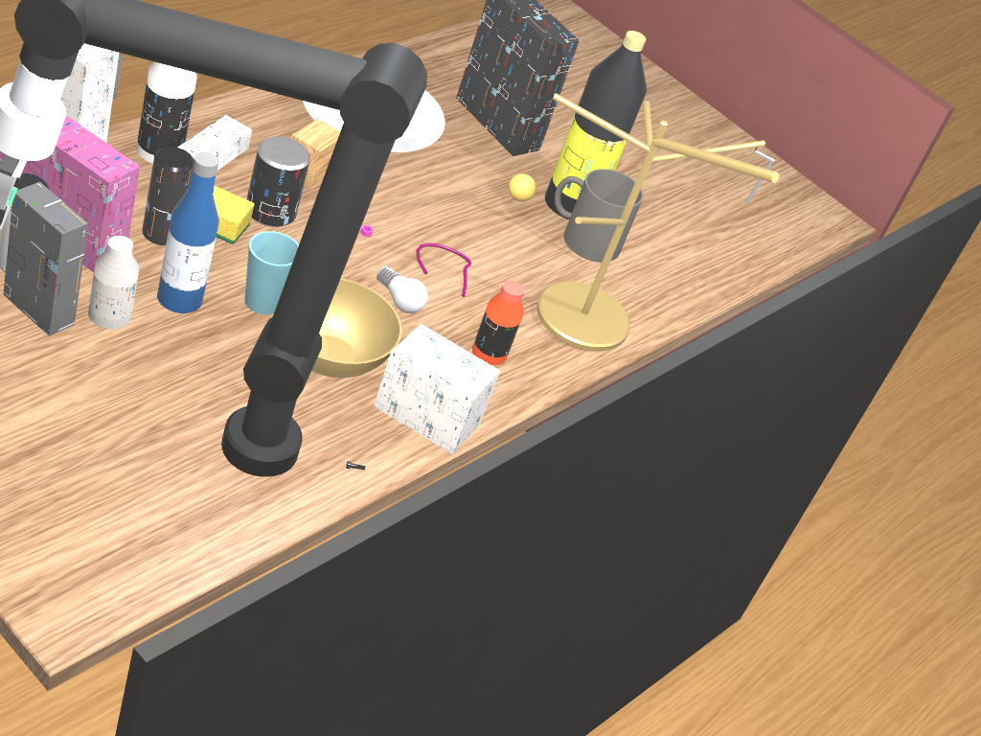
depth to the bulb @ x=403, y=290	2.21 metres
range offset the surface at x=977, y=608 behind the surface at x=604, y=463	1.46 metres
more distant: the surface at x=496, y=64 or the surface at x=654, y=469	the surface at x=496, y=64
